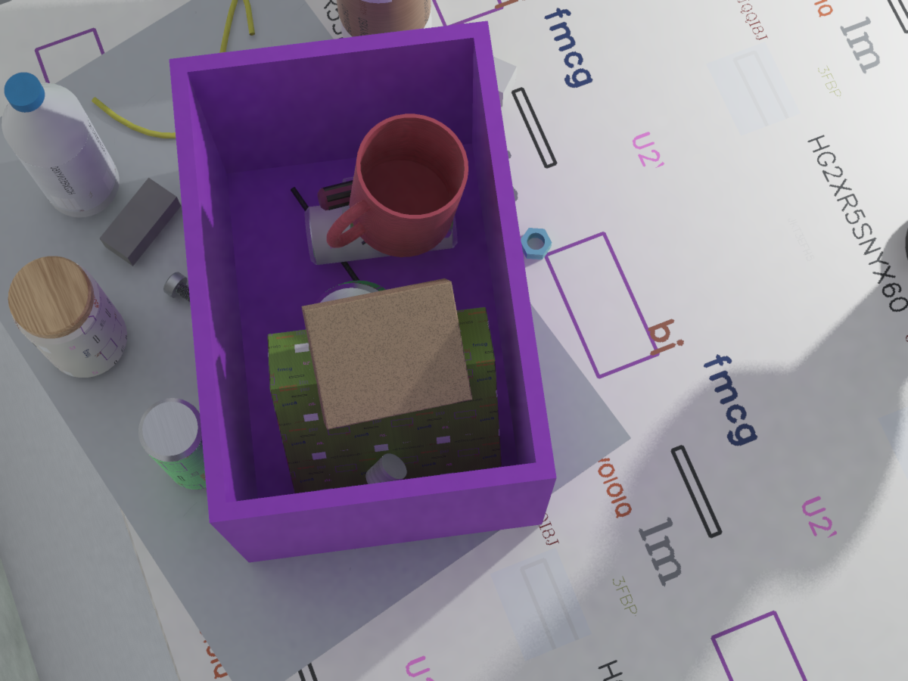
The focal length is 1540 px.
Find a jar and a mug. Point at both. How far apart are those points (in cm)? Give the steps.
Jar: at (67, 316), depth ≈ 127.6 cm
Mug: at (404, 183), depth ≈ 128.6 cm
Offset across the image ≈ 29.9 cm
Depth offset = 128.6 − 127.6 = 1.0 cm
Distance = √(offset across the image² + depth offset²) = √(29.9² + 1.0²) = 29.9 cm
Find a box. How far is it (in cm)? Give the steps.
Position in the image: (387, 352)
Opposite edges: (313, 368), (461, 339)
Span in the image = √((461 − 313)² + (368 − 339)²) = 151 px
Actual span ≈ 11.7 cm
Distance = focal length × actual span / span in the image = 1540 × 11.7 / 151 = 119.3 cm
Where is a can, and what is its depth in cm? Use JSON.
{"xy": [175, 440], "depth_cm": 125.0}
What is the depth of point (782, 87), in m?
1.478
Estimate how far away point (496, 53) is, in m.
1.490
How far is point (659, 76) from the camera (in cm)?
148.2
